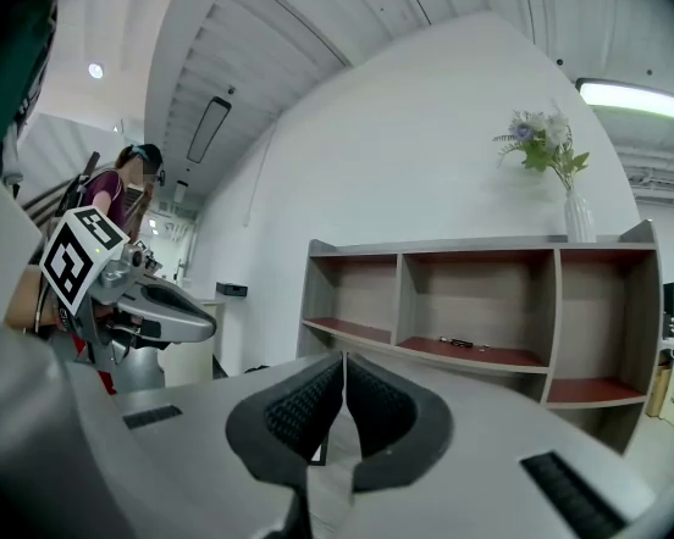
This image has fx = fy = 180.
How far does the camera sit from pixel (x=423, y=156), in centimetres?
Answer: 60.7 centimetres
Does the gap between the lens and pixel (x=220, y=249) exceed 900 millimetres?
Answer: yes
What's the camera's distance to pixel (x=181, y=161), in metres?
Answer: 2.737 metres
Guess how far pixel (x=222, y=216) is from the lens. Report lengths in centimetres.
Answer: 240.7 centimetres
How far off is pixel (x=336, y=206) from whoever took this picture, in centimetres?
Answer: 88.6 centimetres
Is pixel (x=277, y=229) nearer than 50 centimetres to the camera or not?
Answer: no
